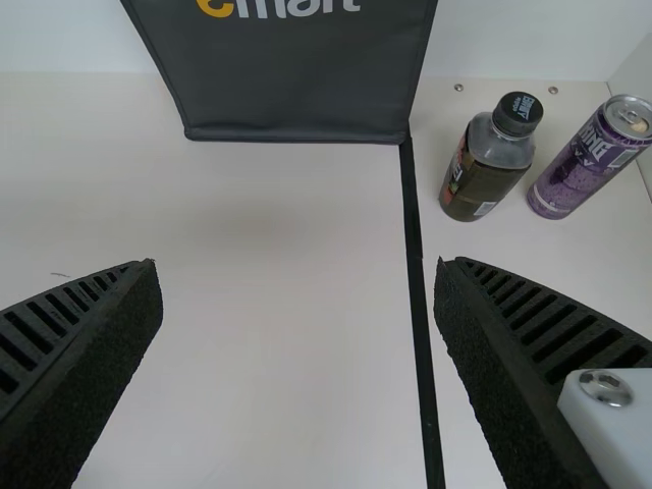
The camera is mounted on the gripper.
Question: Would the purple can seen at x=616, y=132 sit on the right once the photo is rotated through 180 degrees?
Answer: no

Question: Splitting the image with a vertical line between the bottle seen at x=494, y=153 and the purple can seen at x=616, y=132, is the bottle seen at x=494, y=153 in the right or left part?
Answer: left

